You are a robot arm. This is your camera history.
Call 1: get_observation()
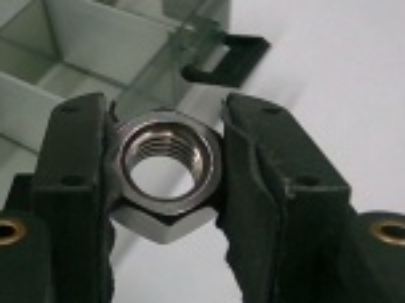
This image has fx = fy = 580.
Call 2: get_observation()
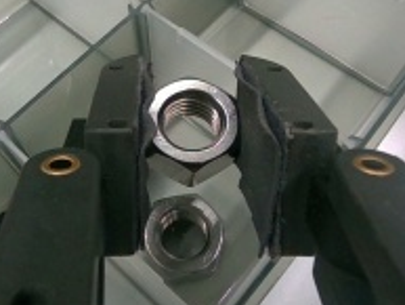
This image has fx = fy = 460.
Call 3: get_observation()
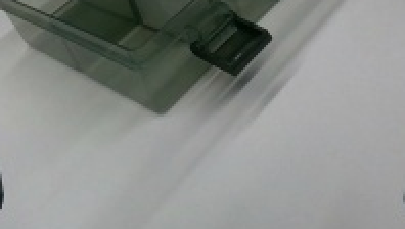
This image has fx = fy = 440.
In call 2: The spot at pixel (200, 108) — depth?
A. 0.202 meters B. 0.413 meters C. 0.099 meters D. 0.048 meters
C.
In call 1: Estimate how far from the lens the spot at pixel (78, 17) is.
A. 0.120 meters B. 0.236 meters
B.
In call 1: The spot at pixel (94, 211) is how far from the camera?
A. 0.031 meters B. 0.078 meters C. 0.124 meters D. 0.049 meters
B.
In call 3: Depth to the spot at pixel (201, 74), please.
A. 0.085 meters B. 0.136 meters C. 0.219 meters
C.
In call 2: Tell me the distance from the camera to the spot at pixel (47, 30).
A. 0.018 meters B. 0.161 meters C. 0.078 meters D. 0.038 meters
B.
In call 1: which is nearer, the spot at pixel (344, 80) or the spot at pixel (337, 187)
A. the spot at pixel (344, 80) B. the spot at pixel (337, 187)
B.
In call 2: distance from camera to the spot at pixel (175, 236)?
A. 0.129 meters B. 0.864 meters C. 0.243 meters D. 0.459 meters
A.
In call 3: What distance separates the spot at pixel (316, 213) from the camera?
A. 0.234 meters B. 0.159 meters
B.
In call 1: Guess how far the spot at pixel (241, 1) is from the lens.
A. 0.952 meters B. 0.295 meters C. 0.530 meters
B.
